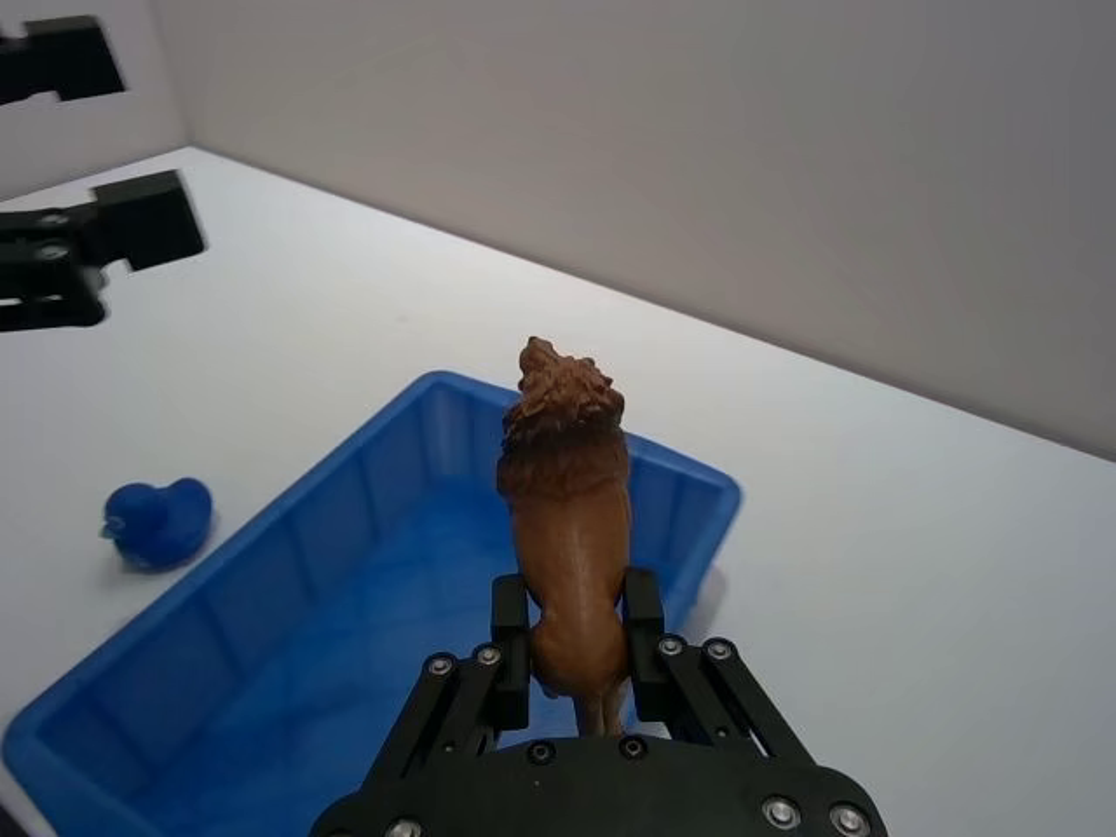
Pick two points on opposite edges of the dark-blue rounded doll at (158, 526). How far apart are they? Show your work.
Physical span ~ 4.6 cm
Edges: (155, 486), (163, 571)
Span in the image = sqrt((163 - 155)**2 + (571 - 486)**2) = 85 px
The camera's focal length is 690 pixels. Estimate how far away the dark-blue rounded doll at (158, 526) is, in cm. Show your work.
Distance = focal length * physical span / span in the image = 690 * 4.6 / 85 = 37.3 cm
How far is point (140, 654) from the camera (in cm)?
25.3
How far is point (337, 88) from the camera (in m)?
0.658
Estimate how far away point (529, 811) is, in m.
0.101
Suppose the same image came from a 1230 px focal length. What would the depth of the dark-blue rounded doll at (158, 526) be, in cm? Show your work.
Distance = focal length * physical span / span in the image = 1230 * 4.6 / 85 = 66.6 cm
